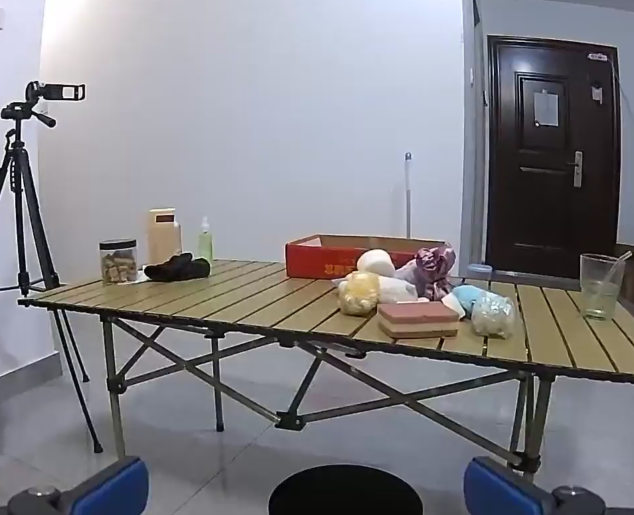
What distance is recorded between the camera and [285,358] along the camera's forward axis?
196.5cm

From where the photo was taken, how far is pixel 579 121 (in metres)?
3.859

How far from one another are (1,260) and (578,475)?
1952 mm

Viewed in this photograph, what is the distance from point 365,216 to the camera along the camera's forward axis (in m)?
2.311

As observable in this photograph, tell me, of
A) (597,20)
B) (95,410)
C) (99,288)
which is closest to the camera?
(99,288)

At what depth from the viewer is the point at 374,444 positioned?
1292 mm

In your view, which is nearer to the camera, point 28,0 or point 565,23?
point 28,0

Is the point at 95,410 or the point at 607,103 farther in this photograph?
the point at 607,103

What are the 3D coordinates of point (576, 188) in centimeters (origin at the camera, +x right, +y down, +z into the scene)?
(228.0, -69.2, 394.9)

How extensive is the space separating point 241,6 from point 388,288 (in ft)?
7.220

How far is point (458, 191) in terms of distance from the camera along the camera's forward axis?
213.8 centimetres

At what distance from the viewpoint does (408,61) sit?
84.25 inches

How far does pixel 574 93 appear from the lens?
3.843m

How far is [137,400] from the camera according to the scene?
1.539 m

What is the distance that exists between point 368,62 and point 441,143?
51.9 cm

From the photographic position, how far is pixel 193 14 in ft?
8.249

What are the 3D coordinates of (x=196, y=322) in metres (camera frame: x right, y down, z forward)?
(-0.185, 0.098, 0.741)

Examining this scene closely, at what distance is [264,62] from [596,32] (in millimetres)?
3245

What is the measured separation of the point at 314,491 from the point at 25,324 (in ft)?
4.754

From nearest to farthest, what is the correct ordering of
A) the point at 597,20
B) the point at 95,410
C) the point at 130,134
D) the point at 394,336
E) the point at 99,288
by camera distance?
the point at 394,336, the point at 99,288, the point at 95,410, the point at 130,134, the point at 597,20

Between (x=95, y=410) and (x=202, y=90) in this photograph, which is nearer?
(x=95, y=410)

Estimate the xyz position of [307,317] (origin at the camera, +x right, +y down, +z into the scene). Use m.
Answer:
(-0.014, 0.091, 0.750)

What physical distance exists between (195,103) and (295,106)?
1.954 feet
